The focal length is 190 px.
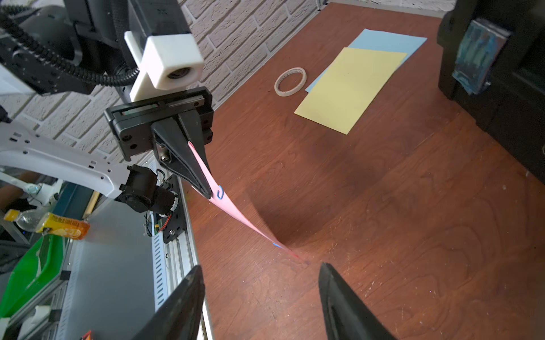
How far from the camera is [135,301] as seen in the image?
45.3cm

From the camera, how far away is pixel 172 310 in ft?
0.217

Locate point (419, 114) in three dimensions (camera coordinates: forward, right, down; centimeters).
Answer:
(32.7, 26.9, -8.3)

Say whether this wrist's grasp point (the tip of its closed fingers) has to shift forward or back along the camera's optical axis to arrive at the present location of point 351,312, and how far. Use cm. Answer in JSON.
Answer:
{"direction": "back", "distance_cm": 3.1}

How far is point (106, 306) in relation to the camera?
0.493 m

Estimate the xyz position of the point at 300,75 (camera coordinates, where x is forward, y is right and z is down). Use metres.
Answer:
(0.524, 0.102, -0.233)

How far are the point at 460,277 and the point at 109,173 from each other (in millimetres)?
607

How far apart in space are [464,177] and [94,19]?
1.506 ft

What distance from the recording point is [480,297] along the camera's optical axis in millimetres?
211

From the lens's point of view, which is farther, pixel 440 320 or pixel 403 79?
pixel 403 79

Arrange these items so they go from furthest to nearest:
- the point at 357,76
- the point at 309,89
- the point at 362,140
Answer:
the point at 309,89, the point at 357,76, the point at 362,140

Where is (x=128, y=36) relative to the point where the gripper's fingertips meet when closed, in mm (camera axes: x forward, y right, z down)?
(51, -103, -144)

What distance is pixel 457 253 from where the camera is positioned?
9.18 inches

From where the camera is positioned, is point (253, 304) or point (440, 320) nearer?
point (440, 320)

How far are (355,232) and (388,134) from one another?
0.567 feet

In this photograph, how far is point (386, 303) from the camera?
245mm

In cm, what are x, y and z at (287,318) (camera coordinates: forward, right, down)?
(29.0, 3.7, 21.5)

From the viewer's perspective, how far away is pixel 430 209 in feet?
0.869

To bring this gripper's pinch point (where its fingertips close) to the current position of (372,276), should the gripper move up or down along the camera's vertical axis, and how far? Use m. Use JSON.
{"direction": "down", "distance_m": 0.090}

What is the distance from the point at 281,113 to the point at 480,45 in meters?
0.344

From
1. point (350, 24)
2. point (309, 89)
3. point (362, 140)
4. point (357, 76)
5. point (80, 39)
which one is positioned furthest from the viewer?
point (350, 24)

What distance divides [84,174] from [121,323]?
1.089 ft

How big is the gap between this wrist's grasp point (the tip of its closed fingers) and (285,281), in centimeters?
25.5

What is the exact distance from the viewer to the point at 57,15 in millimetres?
176

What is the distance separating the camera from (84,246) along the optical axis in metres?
0.683

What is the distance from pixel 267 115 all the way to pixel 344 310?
1.588 ft

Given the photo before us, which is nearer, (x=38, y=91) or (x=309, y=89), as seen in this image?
(x=38, y=91)
